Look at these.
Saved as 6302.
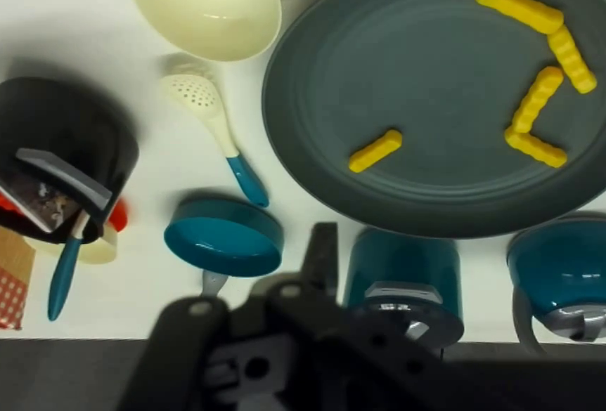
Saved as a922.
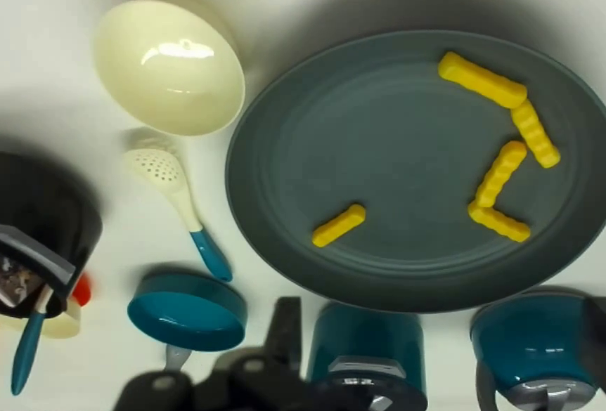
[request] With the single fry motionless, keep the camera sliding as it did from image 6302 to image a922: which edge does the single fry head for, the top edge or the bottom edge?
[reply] the bottom edge
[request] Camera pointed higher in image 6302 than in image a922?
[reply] no
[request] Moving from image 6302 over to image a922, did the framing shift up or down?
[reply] up
